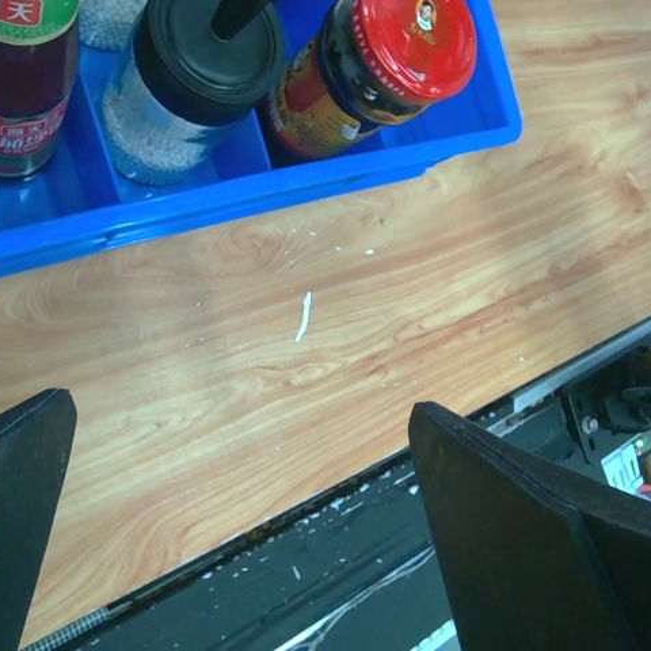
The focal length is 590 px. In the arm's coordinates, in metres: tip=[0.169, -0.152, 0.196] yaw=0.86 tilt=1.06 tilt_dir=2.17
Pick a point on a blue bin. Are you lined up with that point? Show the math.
Blue bin: at (60, 224)
Spot straight below the gripper: (95, 403)
Gap right in the picture ~ -0.034 m
Gap up in the picture ~ 0.071 m
Picture right, in the arm's axes = (cos(yaw), sin(yaw)) = (cos(0.86), sin(0.86)) = (0.652, 0.758)
Picture up, in the arm's axes = (-sin(yaw), cos(yaw)) = (-0.758, 0.652)
Move = gap right * picture right + gap up * picture up = -0.034 * (0.652, 0.758) + 0.071 * (-0.758, 0.652) = (-0.076, 0.021) m
New position = tip + move = (0.169, -0.152) + (-0.076, 0.021) = (0.093, -0.131) m
Distance to move = sqrt((-0.076)**2 + 0.021**2) = 0.079 m
Lined up (within 0.02 m)? 0.079 >= 0.02, so no
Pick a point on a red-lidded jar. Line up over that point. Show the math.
Red-lidded jar: at (388, 60)
Spot straight below the gripper: (95, 403)
Gap right in the picture ~ 0.086 m
Gap up in the picture ~ 0.144 m
Picture right, in the arm's axes = (cos(yaw), sin(yaw)) = (cos(0.86), sin(0.86)) = (0.652, 0.758)
Picture up, in the arm's axes = (-sin(yaw), cos(yaw)) = (-0.758, 0.652)
Move = gap right * picture right + gap up * picture up = 0.086 * (0.652, 0.758) + 0.144 * (-0.758, 0.652) = (-0.053, 0.159) m
New position = tip + move = (0.169, -0.152) + (-0.053, 0.159) = (0.116, 0.007) m
Distance to move = sqrt((-0.053)**2 + 0.159**2) = 0.168 m
Lined up already (within 0.02 m)? 0.168 >= 0.02, so no
